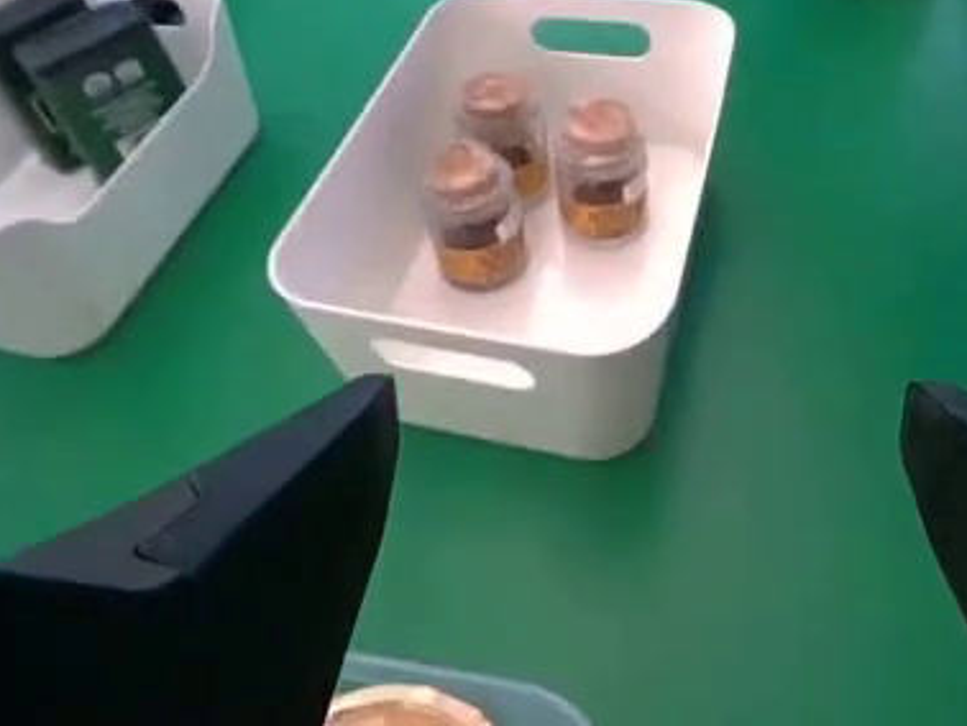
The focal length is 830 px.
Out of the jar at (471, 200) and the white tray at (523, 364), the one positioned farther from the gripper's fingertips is the jar.
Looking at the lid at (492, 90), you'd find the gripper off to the right in this shot.
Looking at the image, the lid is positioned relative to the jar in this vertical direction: up.
